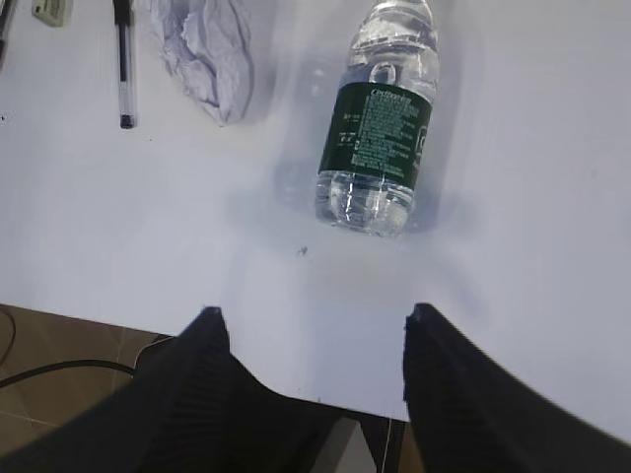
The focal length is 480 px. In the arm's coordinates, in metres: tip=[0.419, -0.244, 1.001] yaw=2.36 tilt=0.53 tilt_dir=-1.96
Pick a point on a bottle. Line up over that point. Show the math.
Bottle: at (371, 157)
Spot straight below the gripper: (374, 273)
Offset right in the picture ≈ 0.003 m
Offset up in the picture ≈ 0.069 m
Picture right, in the arm's axes = (cos(yaw), sin(yaw)) = (cos(2.36), sin(2.36)) = (-0.710, 0.704)
Picture up, in the arm's axes = (-sin(yaw), cos(yaw)) = (-0.704, -0.710)
Move = offset right * picture right + offset up * picture up = 0.003 * (-0.710, 0.704) + 0.069 * (-0.704, -0.710) = (-0.051, -0.047) m
Target = tip + move = (0.419, -0.244) + (-0.051, -0.047) = (0.368, -0.291) m
Length of the move = sqrt((-0.051)^2 + (-0.047)^2) = 0.069 m
Lined up already (within 0.02 m)? 0.069 >= 0.02, so no
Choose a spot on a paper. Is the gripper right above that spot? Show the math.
Paper: at (202, 33)
Spot straight below the gripper: (374, 273)
Offset right in the picture ≈ -0.109 m
Offset up in the picture ≈ 0.160 m
Picture right, in the arm's axes = (cos(yaw), sin(yaw)) = (cos(2.36), sin(2.36)) = (-0.710, 0.704)
Picture up, in the arm's axes = (-sin(yaw), cos(yaw)) = (-0.704, -0.710)
Move = offset right * picture right + offset up * picture up = -0.109 * (-0.710, 0.704) + 0.160 * (-0.704, -0.710) = (-0.035, -0.190) m
Target = tip + move = (0.419, -0.244) + (-0.035, -0.190) = (0.384, -0.434) m
Length of the move = sqrt((-0.035)^2 + (-0.190)^2) = 0.193 m
Lined up (within 0.02 m)? 0.193 >= 0.02, so no
